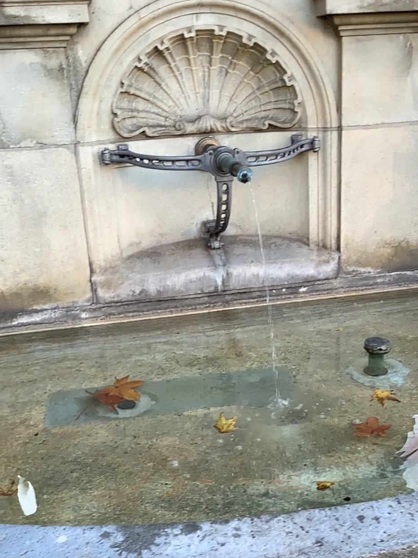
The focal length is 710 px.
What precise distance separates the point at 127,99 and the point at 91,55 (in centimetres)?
19

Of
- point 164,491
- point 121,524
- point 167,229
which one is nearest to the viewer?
point 121,524

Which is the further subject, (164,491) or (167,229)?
(167,229)

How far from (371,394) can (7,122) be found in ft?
4.62

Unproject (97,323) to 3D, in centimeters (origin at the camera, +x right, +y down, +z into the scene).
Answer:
(-40, 16, 257)

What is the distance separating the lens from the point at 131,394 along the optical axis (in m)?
2.62

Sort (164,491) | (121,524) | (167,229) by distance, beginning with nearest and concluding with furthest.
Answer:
(121,524) < (164,491) < (167,229)

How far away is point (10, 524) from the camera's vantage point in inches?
53.3

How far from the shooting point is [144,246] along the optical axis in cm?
259

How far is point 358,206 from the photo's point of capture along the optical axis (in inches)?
102

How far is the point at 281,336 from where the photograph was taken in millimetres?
2695

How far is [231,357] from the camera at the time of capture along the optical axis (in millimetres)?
2653

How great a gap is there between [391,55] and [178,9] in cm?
74

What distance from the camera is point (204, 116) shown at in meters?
2.54

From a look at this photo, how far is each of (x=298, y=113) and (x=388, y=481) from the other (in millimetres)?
1464

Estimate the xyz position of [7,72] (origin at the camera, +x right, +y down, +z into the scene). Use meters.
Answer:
(-0.62, -0.64, 2.27)

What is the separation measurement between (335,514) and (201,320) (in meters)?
1.39

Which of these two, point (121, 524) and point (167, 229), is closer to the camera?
point (121, 524)

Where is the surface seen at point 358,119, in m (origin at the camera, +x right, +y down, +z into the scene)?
(0.53, -0.56, 2.49)

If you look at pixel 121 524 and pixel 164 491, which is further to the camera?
pixel 164 491

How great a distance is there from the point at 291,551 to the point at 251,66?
5.78 feet

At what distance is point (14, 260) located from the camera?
244 cm

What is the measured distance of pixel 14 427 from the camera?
2.53 metres
